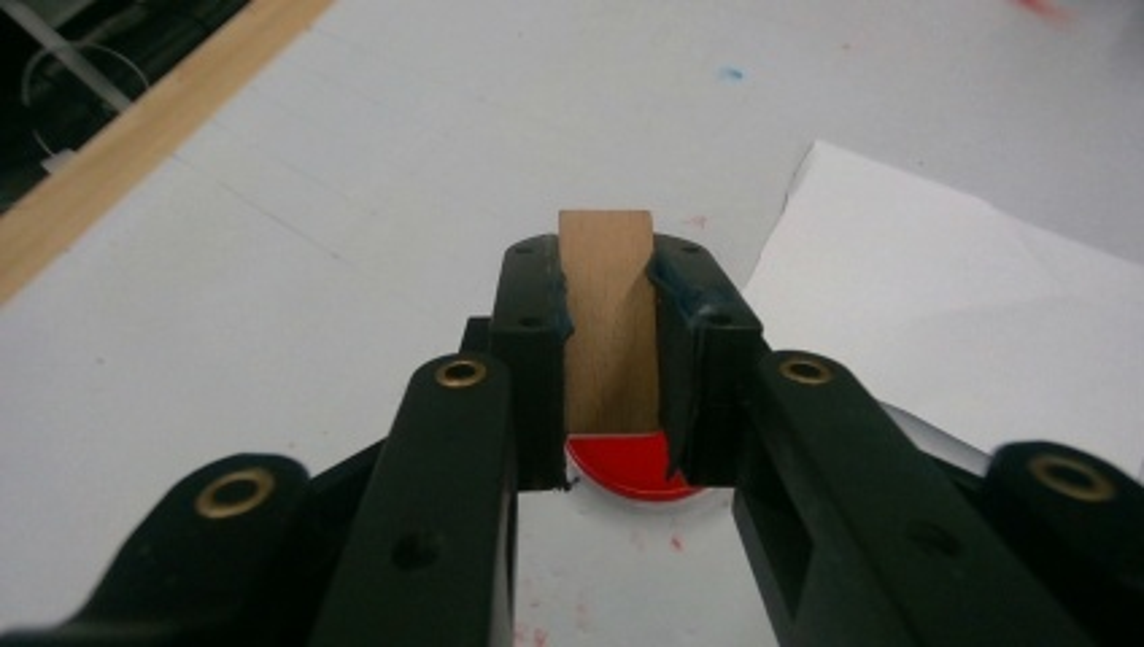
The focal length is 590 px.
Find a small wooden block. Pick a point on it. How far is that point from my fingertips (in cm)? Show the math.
Where the fingertips would meet: at (598, 298), depth ≈ 10.8 cm
Small wooden block: at (605, 235), depth ≈ 10.4 cm
Ahead = object depth - fingertip depth = 10.4 - 10.8 = -0.4 cm
Right of the fingertips ≈ 0.1 cm
Down from the fingertips ≈ -1.1 cm
Straight-line distance = √(ahead² + right² + down²) = √((-0.4)² + 0.1² + (-1.1)²) = 1.2 cm
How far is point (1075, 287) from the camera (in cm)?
23.2
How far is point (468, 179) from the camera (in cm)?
30.8
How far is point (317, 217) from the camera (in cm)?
31.4
